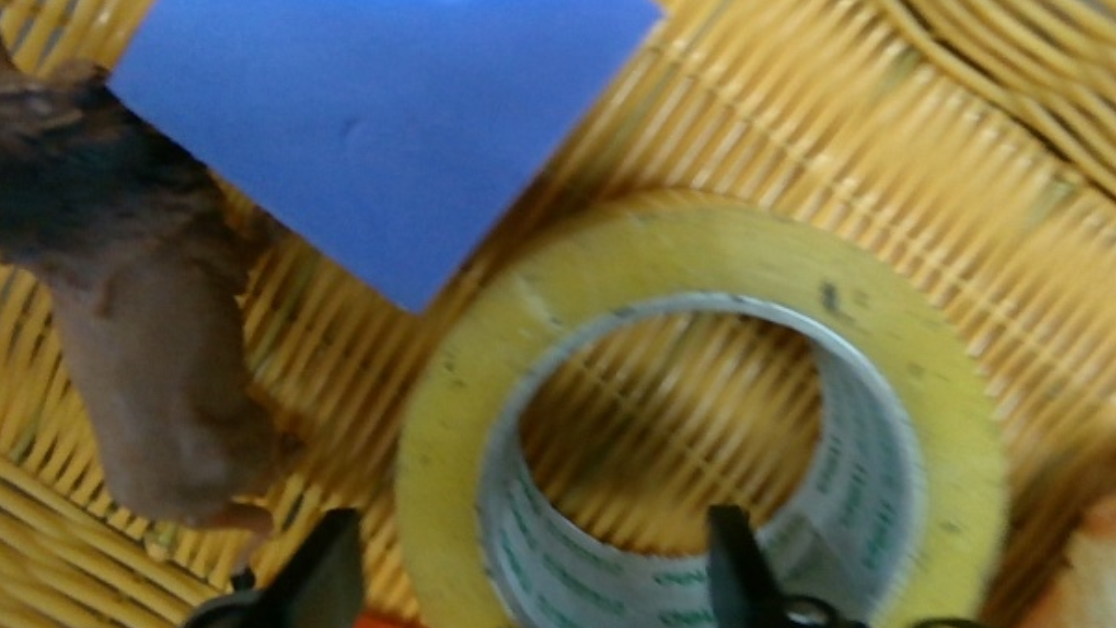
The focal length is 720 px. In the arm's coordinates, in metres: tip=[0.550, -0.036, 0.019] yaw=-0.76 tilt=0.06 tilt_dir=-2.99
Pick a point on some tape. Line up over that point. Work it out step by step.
Tape: pixel (552, 617)
Where the gripper would land: (536, 528)
Error right in the image ≈ 0.005 m
Error up in the image ≈ -0.010 m
Image right, in the arm's axes = (cos(yaw), sin(yaw)) = (cos(-0.76), sin(-0.76)) = (0.725, -0.689)
Image up, in the arm's axes = (-sin(yaw), cos(yaw)) = (0.689, 0.725)
Move = error right × image right + error up × image up = 0.005 × (0.725, -0.689) + (-0.010) × (0.689, 0.725) = (-0.003, -0.011) m
Goal = tip + move = (0.550, -0.036) + (-0.003, -0.011) = (0.547, -0.047) m
Distance to move = √((-0.003)² + (-0.011)²) = 0.011 m
Lined up before moving (within 0.02 m)? 0.011 < 0.02, so yes
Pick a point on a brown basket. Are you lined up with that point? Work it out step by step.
Brown basket: pixel (910, 51)
Where the gripper would land: (536, 528)
Error right in the image ≈ 0.082 m
Error up in the image ≈ 0.105 m
Image right, in the arm's axes = (cos(yaw), sin(yaw)) = (cos(-0.76), sin(-0.76)) = (0.725, -0.689)
Image up, in the arm's axes = (-sin(yaw), cos(yaw)) = (0.689, 0.725)
Move = error right × image right + error up × image up = 0.082 × (0.725, -0.689) + 0.105 × (0.689, 0.725) = (0.132, 0.020) m
Goal = tip + move = (0.550, -0.036) + (0.132, 0.020) = (0.682, -0.016) m
Distance to move = √(0.132² + 0.020²) = 0.134 m
Lined up (within 0.02 m)? 0.134 ≥ 0.02, so no
